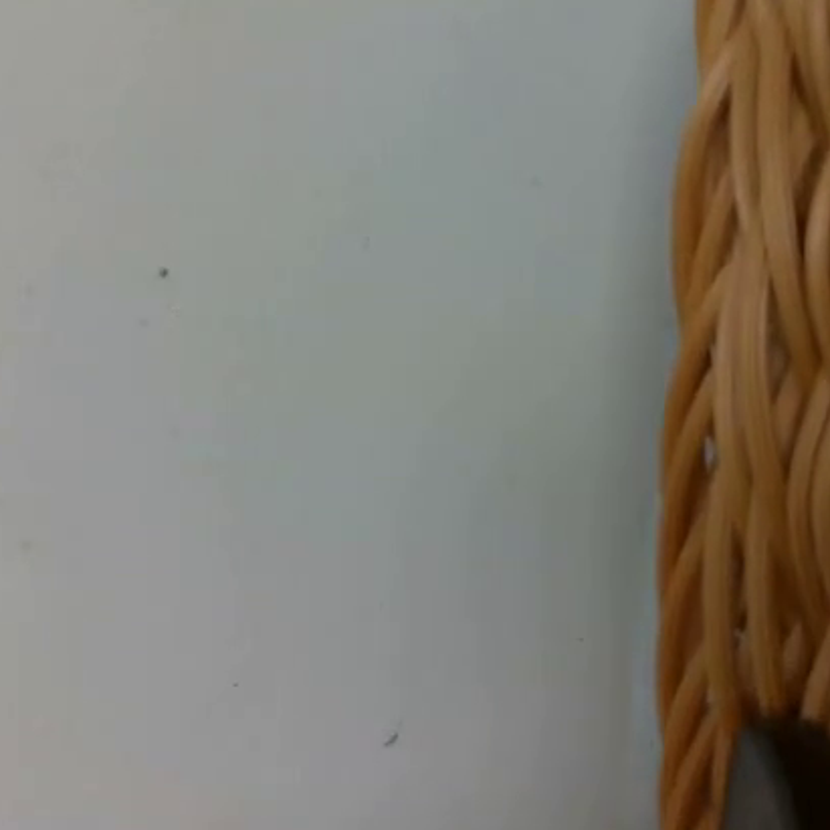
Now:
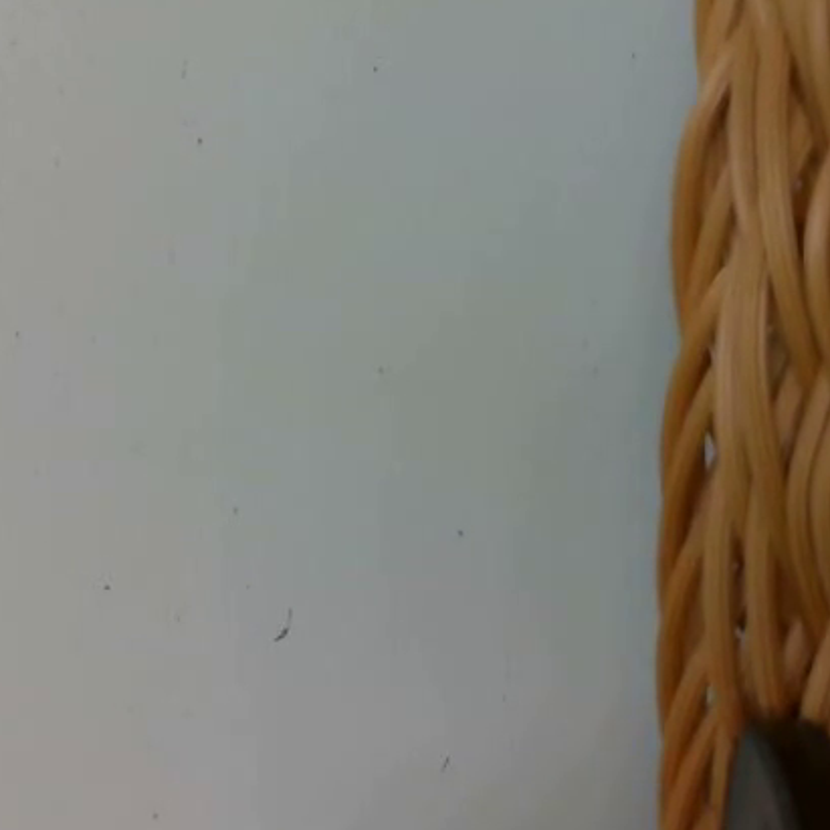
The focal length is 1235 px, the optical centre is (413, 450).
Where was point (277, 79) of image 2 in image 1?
[448, 187]
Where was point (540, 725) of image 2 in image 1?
out of view
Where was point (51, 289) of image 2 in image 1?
[213, 384]
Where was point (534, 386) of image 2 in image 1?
[645, 507]
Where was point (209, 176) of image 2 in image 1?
[373, 279]
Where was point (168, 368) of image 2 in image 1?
[312, 469]
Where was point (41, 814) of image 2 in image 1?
out of view
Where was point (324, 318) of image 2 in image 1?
[461, 427]
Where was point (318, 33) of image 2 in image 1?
[490, 144]
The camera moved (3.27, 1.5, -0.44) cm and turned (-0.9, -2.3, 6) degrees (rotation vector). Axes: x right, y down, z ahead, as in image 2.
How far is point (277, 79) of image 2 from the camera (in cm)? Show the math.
Match in image 1: (448, 187)
Lens distortion: small
Corrected for the turn = (448, 187) rotated by (0.9, 2.3, -6) degrees = (469, 161)
Disparity in x = 469 − 277 = 192 px
Pixels from centre = 469 − 413 = 56 px
Depth = (focal length × move right − pixels from centre × move ahead) / disparity = (1235 × 3.27 − 56 × (-0.44)) / 192 = (4038.45 − (-24.64)) / 192 = 4063.09 / 192 = 21.2 cm
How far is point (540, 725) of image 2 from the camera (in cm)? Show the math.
Match in image 1: out of view, so can't triangulate
Estimated depth ≈ 25.8 cm
